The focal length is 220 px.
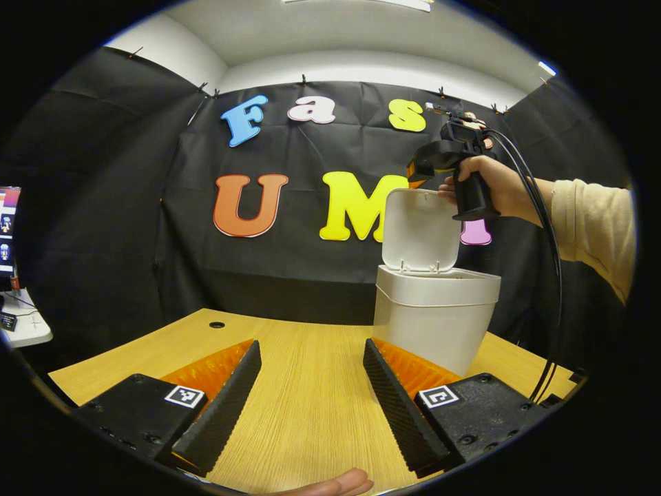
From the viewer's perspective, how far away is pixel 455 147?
259mm

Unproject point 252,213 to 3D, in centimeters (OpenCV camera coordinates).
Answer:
(-28.3, -14.6, 75.8)

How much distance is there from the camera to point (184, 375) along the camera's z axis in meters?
0.076

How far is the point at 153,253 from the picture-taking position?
67.0 centimetres

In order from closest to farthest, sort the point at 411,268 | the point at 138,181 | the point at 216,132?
the point at 411,268 < the point at 138,181 < the point at 216,132

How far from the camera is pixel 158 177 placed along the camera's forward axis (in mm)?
650

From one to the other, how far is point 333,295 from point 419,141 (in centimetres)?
81.8

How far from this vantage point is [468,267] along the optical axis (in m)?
0.745

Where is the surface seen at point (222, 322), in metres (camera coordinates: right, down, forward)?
(-0.325, 0.255, 0.571)

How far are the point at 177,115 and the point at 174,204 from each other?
51.6cm

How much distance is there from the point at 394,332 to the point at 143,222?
90.4 cm

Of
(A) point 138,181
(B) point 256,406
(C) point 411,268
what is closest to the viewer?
(B) point 256,406

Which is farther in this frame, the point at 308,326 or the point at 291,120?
the point at 291,120

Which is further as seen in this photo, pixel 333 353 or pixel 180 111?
pixel 180 111

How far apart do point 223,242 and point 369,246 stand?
526 mm

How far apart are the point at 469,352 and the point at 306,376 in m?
0.310

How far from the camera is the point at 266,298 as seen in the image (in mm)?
722

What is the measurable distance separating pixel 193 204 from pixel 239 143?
0.346m

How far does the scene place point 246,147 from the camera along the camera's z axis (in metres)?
0.778

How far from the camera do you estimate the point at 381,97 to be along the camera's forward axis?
0.818m

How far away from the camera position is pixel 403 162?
0.808 m

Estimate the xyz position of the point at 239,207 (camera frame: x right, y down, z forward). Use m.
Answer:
(-0.336, -0.175, 0.755)

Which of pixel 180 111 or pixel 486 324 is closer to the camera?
pixel 486 324
